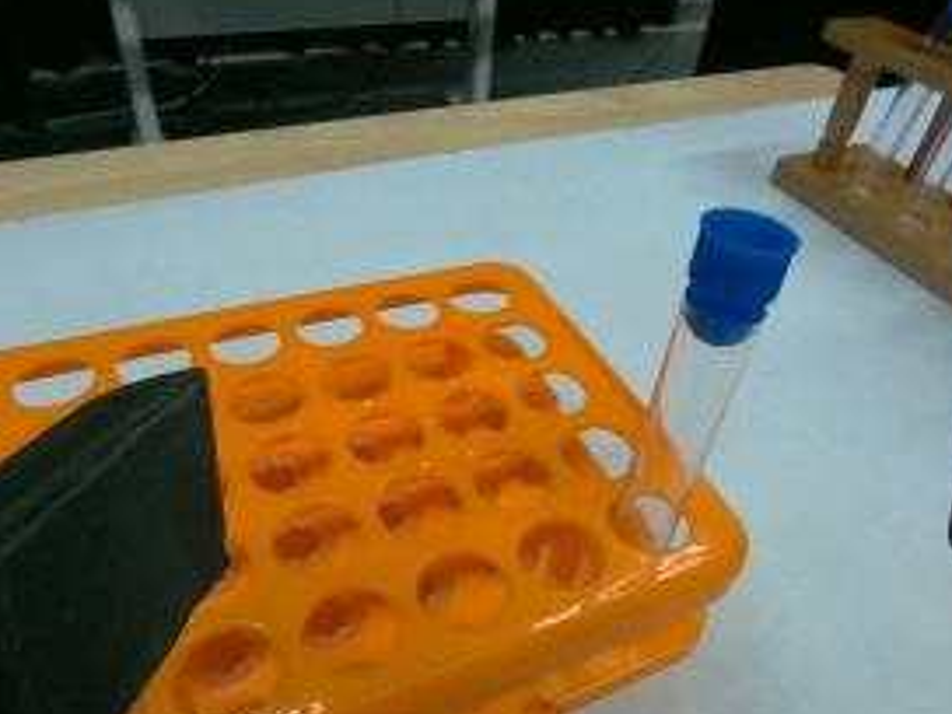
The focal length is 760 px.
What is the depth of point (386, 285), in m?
0.225
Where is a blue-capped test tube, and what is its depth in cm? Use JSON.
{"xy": [747, 243], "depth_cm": 12.1}
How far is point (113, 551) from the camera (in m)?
0.070
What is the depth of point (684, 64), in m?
2.389
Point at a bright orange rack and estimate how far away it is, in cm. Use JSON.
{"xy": [435, 607], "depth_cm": 15.4}
